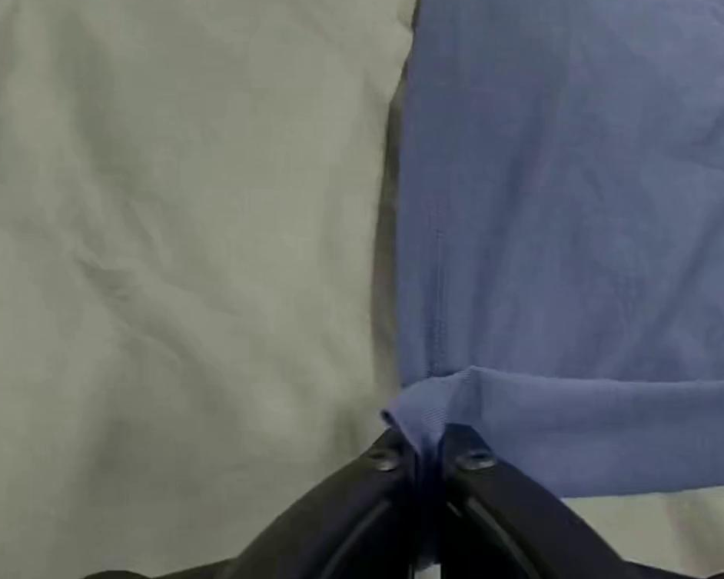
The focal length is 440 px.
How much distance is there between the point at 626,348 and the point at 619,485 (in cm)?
5.6

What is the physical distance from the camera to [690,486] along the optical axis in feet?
0.47

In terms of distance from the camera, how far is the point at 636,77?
0.635ft

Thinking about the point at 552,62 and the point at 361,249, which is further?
the point at 552,62

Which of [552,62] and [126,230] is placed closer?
[126,230]

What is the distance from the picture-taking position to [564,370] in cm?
14.0

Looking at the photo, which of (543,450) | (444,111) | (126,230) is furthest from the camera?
(444,111)

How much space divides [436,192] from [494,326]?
0.190ft

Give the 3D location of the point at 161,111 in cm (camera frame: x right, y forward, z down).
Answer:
(-9.4, 17.6, -7.7)

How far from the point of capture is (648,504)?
14.2 centimetres

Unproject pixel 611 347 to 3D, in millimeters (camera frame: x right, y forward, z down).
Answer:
(89, 140, 23)

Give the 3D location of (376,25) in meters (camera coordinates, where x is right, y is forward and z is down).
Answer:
(0.004, 0.204, -0.139)

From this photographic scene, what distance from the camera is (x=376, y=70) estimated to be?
7.55 inches

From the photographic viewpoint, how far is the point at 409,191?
0.554 feet

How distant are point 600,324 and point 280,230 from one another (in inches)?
4.86

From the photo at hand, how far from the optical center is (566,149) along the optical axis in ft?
0.58

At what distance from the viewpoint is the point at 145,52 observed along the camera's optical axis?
0.626 ft

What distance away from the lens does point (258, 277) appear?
155 millimetres

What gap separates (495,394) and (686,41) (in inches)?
10.68

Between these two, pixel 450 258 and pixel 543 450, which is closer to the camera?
pixel 543 450

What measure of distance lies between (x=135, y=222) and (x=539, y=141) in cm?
17.6

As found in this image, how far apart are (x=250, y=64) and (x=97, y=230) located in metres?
0.10

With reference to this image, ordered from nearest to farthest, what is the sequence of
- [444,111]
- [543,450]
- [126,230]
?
[543,450] < [126,230] < [444,111]
